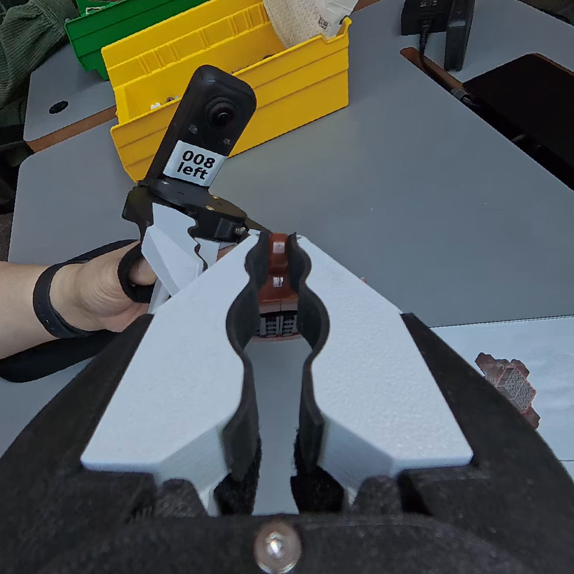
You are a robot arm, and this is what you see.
Between the surface at x=137, y=63 and the surface at x=288, y=74, the lens is nearest to the surface at x=288, y=74.
Taking depth into account, the surface at x=161, y=119 and the surface at x=438, y=73 are 13.6 inches apart.
The surface at x=438, y=73 sits 19.3 inches from the camera.
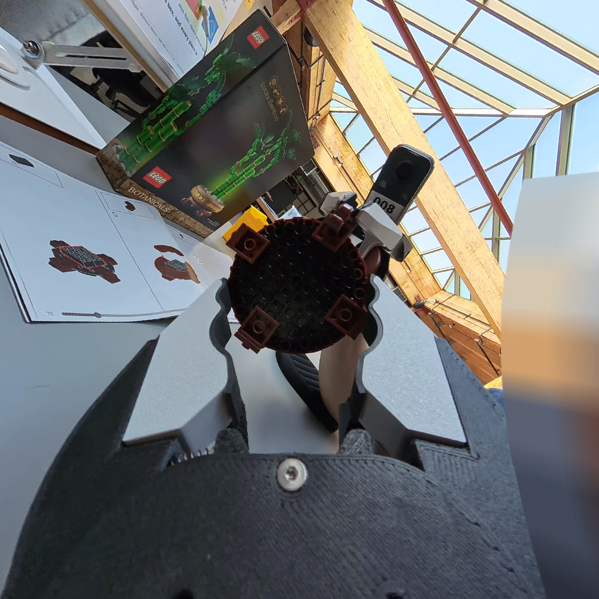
Between the surface at x=496, y=2 and the surface at x=473, y=56, the lens is nearest to the surface at x=496, y=2.
Taking depth into account, the surface at x=473, y=56 and the surface at x=199, y=194 are 262.4 inches apart.
The surface at x=529, y=589 sits 1.6 inches from the camera.
